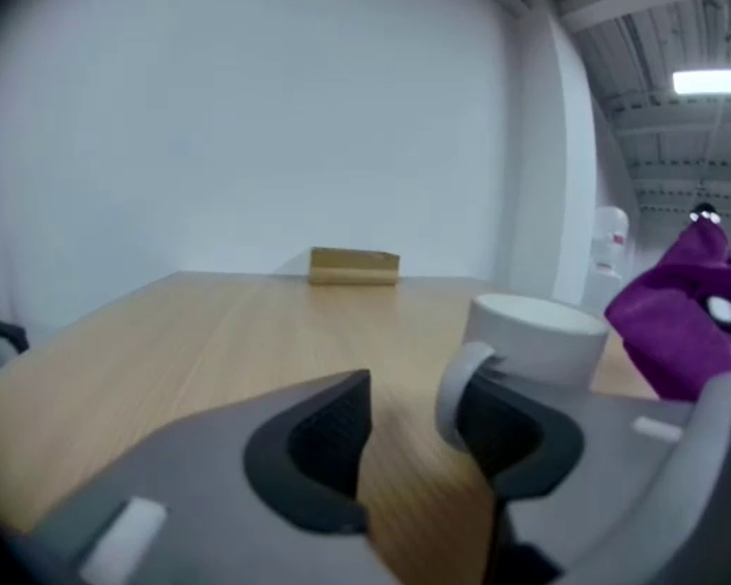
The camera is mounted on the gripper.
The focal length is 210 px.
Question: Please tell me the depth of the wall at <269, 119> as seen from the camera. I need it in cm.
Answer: around 44.1 cm

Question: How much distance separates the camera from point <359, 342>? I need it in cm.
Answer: around 26.1 cm

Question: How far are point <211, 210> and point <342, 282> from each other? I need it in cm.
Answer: around 38.1 cm

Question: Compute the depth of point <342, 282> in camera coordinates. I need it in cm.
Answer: around 50.1 cm

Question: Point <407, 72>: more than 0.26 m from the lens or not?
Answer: yes

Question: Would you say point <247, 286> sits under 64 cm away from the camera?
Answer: yes

